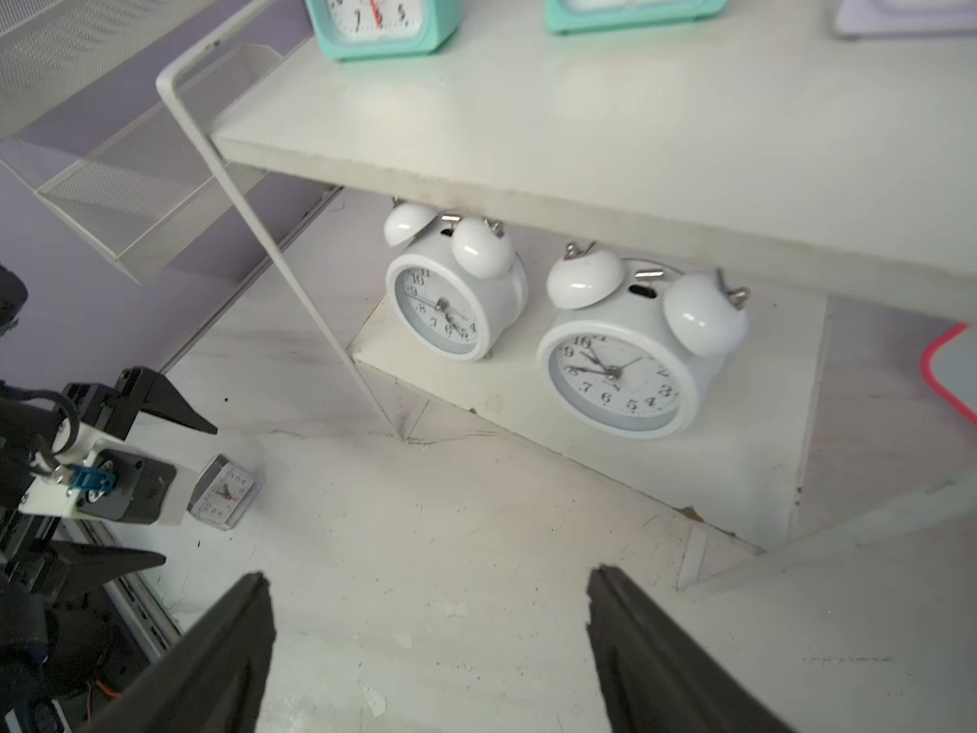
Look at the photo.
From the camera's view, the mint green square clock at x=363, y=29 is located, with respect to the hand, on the left.
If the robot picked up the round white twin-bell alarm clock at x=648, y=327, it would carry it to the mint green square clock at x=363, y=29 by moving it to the left in the frame.
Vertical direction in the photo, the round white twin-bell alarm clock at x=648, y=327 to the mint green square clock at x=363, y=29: up.
